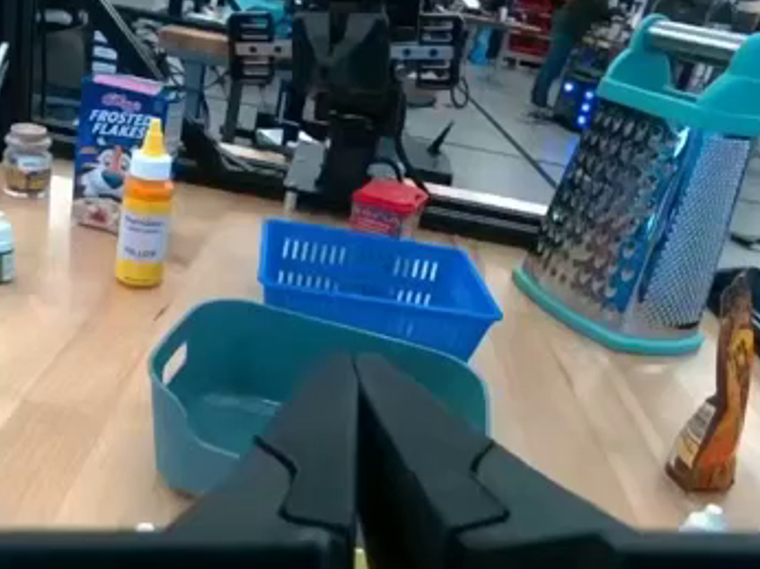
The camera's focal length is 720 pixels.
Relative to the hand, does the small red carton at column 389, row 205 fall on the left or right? right
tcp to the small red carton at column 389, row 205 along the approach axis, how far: 42.1 centimeters
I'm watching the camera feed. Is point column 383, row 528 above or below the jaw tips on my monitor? below
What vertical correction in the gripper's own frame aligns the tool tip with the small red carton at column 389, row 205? down by 9.1 centimeters
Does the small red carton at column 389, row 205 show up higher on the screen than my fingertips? yes
